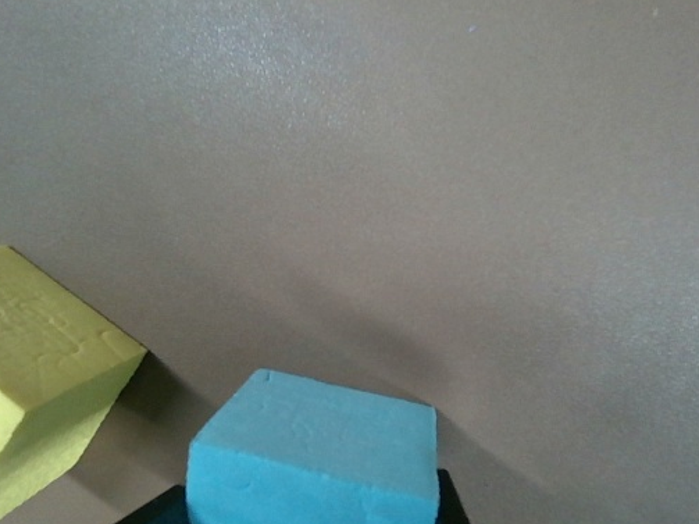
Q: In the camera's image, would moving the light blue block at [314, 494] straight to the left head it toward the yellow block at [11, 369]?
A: yes
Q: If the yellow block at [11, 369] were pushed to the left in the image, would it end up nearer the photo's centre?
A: no
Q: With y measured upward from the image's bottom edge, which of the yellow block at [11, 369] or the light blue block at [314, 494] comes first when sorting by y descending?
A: the yellow block
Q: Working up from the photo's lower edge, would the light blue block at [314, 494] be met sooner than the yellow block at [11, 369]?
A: yes
